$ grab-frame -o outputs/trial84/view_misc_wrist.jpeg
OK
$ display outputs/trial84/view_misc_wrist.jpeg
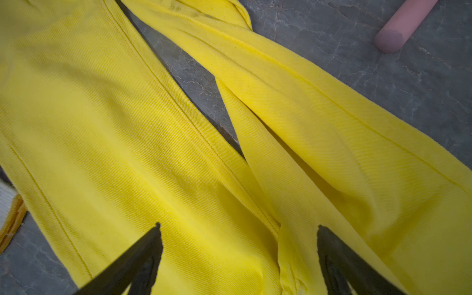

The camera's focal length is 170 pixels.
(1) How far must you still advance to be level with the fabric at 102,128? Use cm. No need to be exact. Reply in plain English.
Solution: Roughly 10 centimeters ahead of the tips.
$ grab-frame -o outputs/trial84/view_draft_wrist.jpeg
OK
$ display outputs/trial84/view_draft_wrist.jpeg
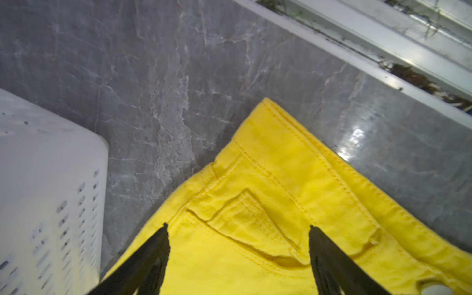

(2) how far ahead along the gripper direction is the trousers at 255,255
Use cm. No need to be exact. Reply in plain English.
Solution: The trousers at 255,255: 2 centimeters.
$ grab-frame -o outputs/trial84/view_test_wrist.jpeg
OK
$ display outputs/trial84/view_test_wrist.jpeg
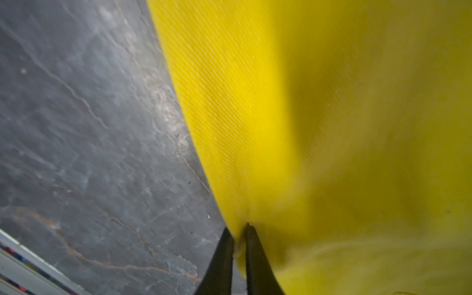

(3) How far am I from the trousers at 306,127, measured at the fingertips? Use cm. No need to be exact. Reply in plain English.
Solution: 7 centimeters in a straight line.
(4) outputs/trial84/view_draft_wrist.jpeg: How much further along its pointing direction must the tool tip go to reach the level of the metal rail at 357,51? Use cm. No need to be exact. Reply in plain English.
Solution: 4 centimeters or so.
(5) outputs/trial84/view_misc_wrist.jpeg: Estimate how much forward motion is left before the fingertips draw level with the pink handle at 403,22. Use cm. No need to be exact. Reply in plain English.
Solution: The pink handle at 403,22 is 13 centimeters ahead.
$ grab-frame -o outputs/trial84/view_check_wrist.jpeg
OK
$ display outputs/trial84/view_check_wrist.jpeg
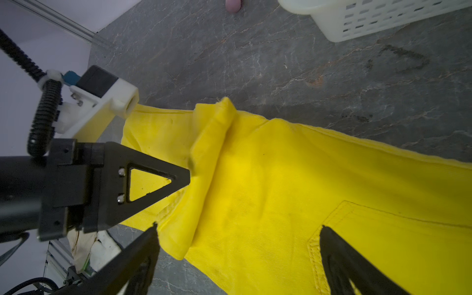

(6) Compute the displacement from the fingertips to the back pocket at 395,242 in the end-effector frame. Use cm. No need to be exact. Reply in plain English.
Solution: Roughly 14 centimeters right, 5 centimeters down and 3 centimeters forward.
